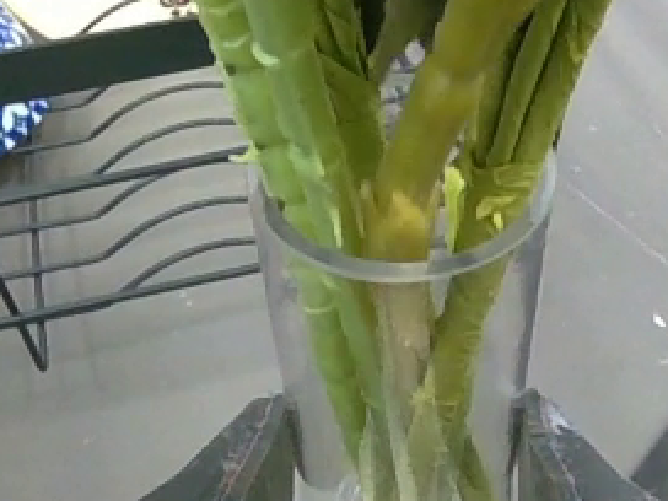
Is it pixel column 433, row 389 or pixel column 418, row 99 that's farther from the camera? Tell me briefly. I think pixel column 433, row 389.
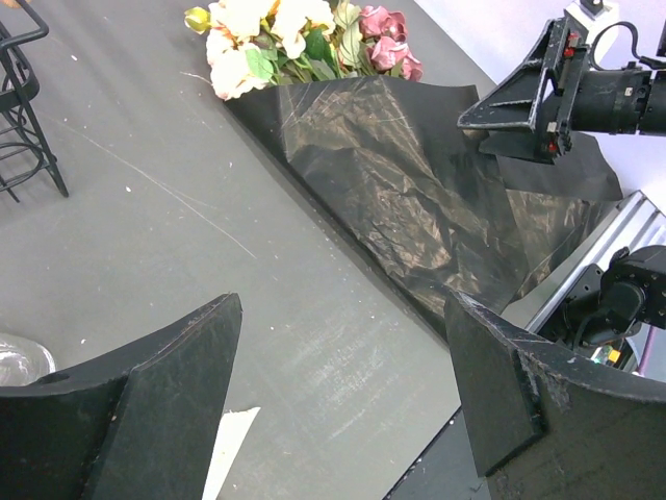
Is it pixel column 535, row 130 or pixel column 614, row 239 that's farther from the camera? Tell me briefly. I think pixel column 614, row 239.
